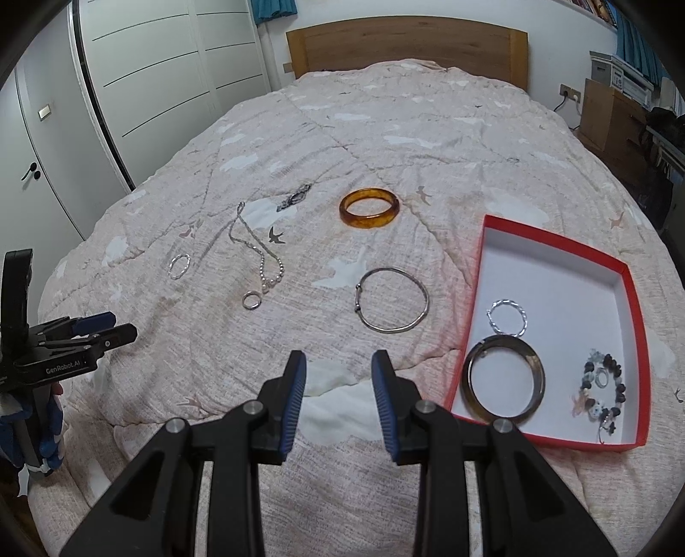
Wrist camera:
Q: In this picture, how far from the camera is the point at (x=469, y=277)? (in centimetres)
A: 23.6 centimetres
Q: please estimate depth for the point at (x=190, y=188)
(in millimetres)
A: 476 millimetres
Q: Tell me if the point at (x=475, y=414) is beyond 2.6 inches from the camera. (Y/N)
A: Y
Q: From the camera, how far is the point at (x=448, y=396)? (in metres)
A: 0.163 metres
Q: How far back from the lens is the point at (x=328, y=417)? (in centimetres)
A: 17.5 centimetres
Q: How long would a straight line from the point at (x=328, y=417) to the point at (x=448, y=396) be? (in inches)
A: 3.5 inches
